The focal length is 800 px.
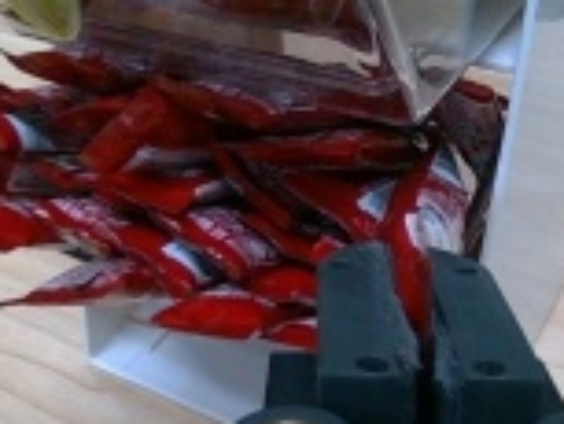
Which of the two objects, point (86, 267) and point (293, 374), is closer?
point (293, 374)

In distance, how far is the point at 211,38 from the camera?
0.514ft

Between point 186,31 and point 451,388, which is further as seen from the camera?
point 186,31

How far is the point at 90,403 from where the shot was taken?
27.4cm

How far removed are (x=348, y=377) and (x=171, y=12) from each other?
97 mm

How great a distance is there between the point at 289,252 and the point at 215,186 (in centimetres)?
2.4

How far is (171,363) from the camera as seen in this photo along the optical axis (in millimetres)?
281

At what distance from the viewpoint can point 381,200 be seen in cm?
17.5

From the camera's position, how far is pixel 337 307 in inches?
3.65

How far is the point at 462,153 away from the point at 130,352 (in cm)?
15.4

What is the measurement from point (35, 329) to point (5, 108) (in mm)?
127

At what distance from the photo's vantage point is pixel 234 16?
0.146 m

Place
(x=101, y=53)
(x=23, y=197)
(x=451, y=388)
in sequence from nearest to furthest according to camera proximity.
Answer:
(x=451, y=388), (x=101, y=53), (x=23, y=197)

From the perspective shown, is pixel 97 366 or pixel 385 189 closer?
pixel 385 189

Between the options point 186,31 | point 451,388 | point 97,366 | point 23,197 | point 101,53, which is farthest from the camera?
point 97,366

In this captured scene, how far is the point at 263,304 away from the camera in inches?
6.73

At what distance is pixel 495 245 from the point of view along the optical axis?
18.5 centimetres

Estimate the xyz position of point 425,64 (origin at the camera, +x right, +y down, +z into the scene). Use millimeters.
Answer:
(25, -26, 142)

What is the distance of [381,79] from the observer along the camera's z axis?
14.2 centimetres

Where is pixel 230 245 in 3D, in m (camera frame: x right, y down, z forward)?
(-0.011, 0.007, 0.175)

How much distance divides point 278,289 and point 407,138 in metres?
0.043

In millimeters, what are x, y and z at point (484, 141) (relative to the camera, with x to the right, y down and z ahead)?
(47, -16, 184)
